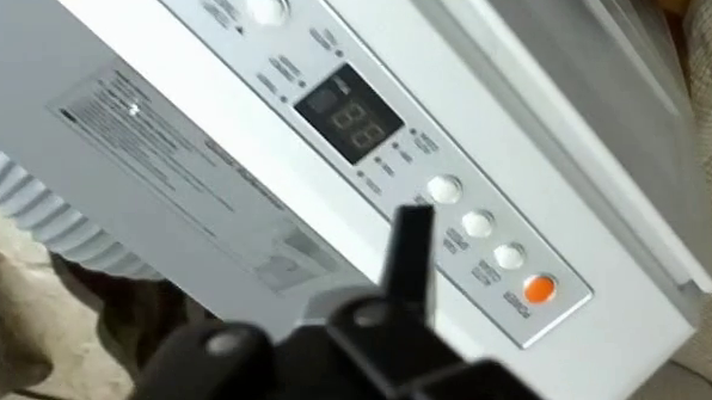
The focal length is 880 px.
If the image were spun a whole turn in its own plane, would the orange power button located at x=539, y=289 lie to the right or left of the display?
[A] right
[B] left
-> A
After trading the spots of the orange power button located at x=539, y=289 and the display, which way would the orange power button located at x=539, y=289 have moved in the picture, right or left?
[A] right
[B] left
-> B
